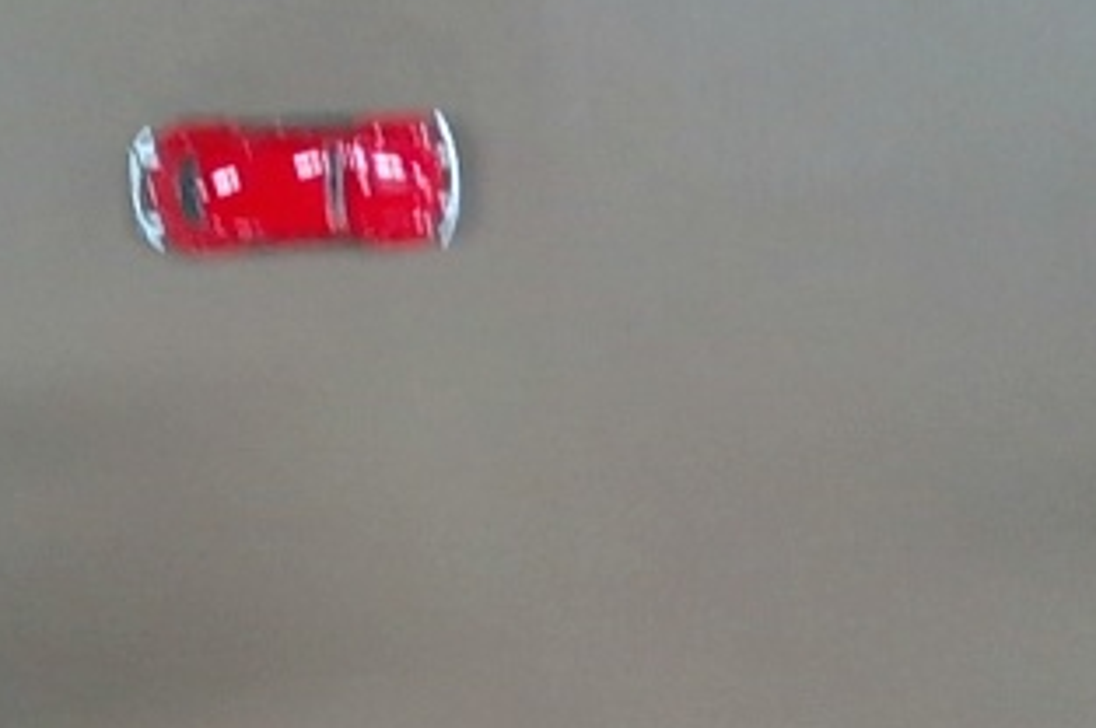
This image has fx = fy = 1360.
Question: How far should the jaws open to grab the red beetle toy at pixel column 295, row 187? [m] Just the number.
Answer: 0.041

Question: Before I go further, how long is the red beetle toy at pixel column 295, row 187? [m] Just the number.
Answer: 0.119

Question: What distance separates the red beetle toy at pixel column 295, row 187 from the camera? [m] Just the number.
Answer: 0.489

